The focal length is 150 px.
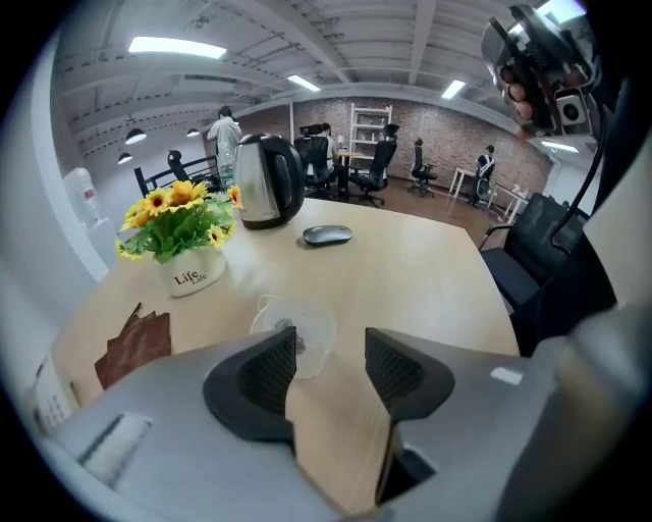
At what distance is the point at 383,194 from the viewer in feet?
9.826

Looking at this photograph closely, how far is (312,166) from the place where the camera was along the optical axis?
1.926 metres

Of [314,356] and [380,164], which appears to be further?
[380,164]

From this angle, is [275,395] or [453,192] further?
[453,192]

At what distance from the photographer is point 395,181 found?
154.78 inches

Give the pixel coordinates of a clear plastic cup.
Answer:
[305, 331]

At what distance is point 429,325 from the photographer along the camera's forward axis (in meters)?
0.178

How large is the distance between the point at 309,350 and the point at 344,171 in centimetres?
267.5

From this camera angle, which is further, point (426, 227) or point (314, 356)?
point (426, 227)

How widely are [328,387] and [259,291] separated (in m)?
0.164

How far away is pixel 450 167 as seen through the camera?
321.4cm

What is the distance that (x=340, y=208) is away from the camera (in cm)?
46.6

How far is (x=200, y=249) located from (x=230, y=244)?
131 millimetres

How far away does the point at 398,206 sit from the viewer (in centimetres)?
249.1

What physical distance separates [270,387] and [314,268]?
0.208 meters

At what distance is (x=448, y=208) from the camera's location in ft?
8.639

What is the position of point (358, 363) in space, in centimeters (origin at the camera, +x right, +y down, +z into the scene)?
(3.3, 11.7, 14.9)

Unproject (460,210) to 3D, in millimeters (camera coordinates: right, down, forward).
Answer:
(2868, -1023, 2630)
